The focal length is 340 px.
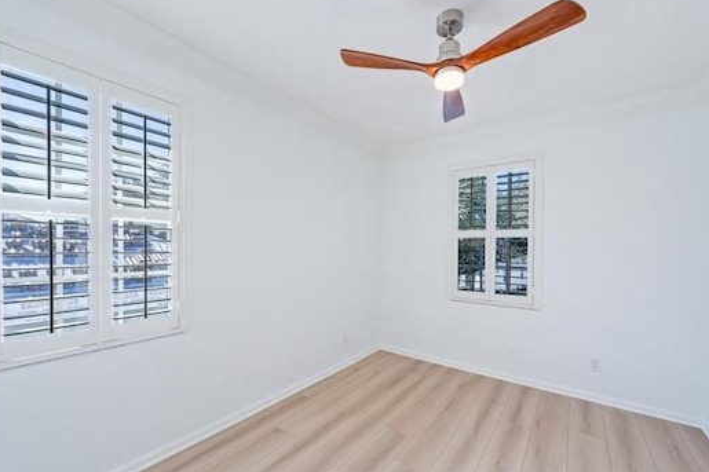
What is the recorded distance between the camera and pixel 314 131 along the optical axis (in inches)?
131

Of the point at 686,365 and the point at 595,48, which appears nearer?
the point at 595,48

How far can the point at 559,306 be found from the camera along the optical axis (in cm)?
310

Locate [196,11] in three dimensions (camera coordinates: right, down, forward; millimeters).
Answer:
(-863, -1221, 1912)

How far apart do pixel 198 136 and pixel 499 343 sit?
10.8ft

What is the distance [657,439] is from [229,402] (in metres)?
3.10

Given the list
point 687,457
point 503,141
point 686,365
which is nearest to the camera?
point 687,457

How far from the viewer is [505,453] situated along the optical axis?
7.01ft

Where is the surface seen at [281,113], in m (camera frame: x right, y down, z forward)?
(-0.62, -1.05, 2.96)

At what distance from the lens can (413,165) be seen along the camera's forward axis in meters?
4.15

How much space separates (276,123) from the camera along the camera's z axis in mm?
2917

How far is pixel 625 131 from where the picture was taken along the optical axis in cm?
286

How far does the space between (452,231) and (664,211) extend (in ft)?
5.90

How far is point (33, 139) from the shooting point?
5.37ft

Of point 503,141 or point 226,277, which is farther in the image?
point 503,141

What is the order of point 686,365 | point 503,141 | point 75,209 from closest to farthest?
point 75,209
point 686,365
point 503,141

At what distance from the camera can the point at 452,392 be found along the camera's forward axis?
302 centimetres

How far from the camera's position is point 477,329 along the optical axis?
356 centimetres

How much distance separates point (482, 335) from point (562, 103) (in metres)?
2.31

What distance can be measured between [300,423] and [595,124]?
355cm

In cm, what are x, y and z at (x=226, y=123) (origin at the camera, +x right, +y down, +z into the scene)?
(-94, -82, 253)

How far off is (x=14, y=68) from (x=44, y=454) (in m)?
1.85

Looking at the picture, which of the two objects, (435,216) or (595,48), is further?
(435,216)
